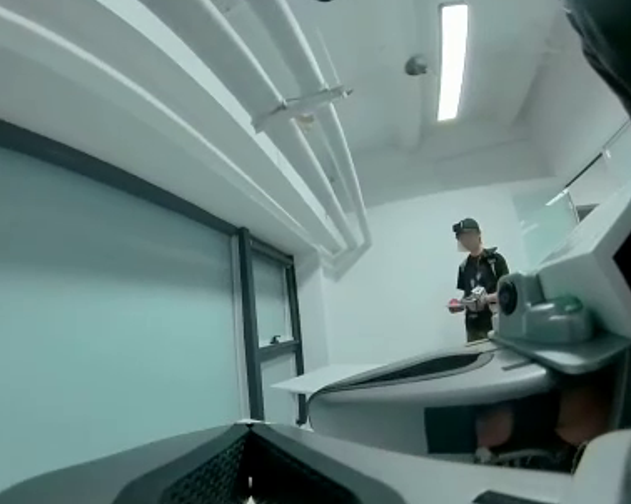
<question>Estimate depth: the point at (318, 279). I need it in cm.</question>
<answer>238.2 centimeters</answer>
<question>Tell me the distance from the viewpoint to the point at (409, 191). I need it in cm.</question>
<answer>335.2 centimeters</answer>
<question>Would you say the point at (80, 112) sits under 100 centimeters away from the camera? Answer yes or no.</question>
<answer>yes</answer>
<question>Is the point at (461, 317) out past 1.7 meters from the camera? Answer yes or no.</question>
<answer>yes</answer>
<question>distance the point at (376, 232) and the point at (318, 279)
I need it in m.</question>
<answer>1.299 meters</answer>
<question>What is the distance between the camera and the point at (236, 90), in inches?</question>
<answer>35.6 inches</answer>
